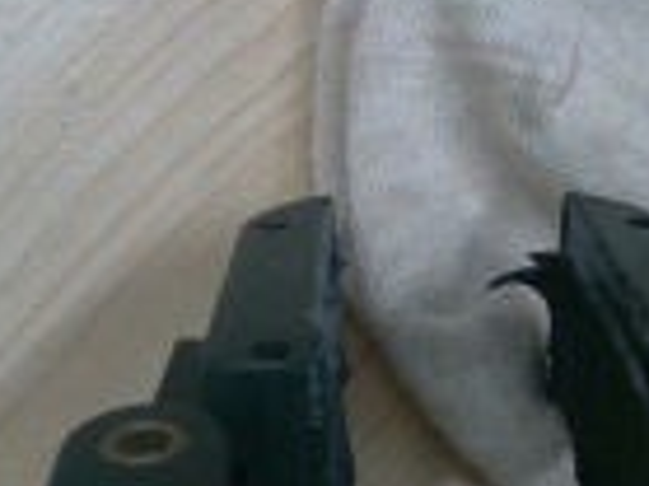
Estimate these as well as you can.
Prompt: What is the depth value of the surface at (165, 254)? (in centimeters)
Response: 11.3 centimeters

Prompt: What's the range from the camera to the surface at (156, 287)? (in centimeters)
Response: 11.2 centimeters

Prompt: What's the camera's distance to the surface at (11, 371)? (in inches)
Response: 4.3 inches

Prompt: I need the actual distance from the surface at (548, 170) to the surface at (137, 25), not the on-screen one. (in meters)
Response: 0.048 meters

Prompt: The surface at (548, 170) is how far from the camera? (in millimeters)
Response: 109 millimeters

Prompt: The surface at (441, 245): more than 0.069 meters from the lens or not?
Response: Yes

